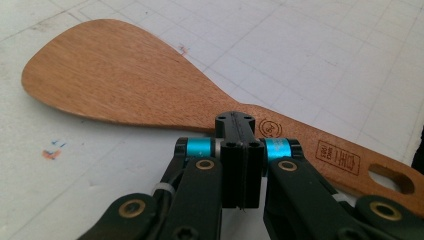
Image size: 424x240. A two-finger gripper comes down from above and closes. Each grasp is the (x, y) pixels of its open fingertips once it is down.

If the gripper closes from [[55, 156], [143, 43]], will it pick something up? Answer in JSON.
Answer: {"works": false, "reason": "finger_hits_object"}

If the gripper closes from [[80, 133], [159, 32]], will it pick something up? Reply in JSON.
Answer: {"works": true}

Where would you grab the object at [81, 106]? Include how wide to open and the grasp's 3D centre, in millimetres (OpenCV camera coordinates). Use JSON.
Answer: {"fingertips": [[64, 127], [147, 28]], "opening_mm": 90, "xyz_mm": [-62, -32, 136]}

